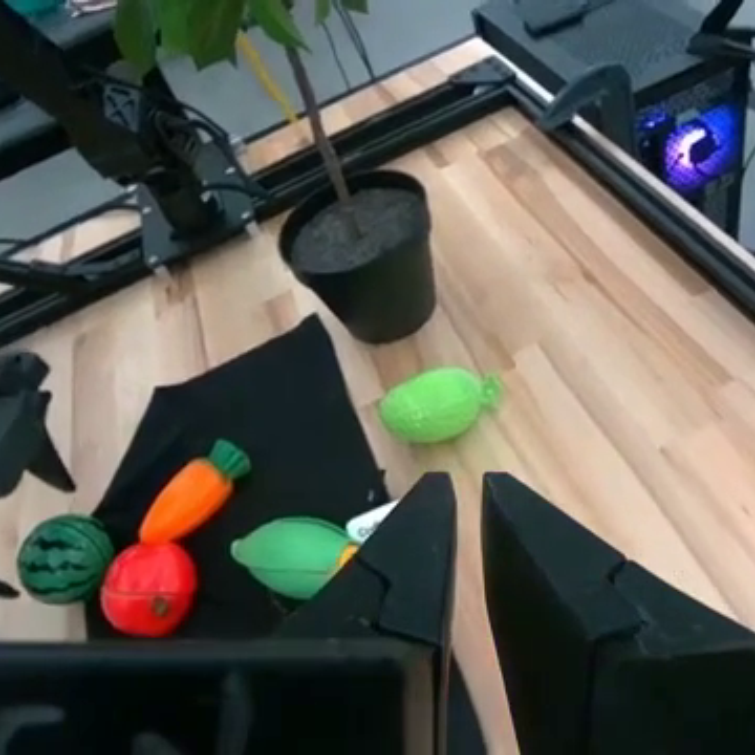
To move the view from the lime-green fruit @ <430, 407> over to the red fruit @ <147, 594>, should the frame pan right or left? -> left
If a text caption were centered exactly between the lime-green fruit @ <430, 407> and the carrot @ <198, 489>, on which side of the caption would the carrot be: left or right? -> left
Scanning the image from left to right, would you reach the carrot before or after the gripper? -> before
